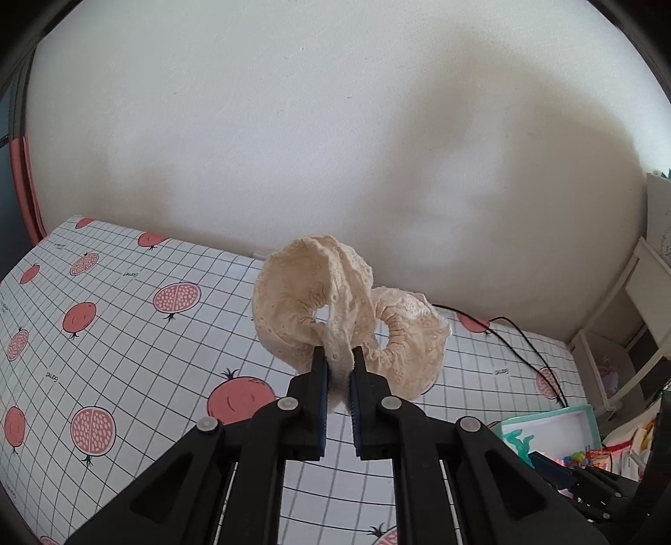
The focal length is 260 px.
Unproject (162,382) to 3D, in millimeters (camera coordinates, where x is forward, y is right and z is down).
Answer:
(210, -177, 98)

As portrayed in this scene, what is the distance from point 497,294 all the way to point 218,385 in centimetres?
45.9

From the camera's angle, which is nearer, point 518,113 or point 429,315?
point 429,315

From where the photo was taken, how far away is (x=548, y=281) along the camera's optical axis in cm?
36.1

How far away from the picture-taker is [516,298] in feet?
1.311

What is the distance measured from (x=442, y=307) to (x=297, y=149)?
31.9cm

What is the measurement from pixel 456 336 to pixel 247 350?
275 millimetres

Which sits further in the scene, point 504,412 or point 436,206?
point 436,206

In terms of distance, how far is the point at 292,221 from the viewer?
15.97 inches

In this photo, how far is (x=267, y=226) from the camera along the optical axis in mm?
419

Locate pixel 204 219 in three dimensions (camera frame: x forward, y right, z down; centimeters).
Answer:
(42.8, -24.3, -12.8)

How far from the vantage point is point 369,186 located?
0.347m

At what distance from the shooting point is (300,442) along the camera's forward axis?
64 millimetres

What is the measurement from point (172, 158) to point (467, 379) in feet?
1.932

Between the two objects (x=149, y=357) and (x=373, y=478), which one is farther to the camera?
(x=149, y=357)

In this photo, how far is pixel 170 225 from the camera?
0.449 meters

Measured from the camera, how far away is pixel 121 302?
0.877 ft
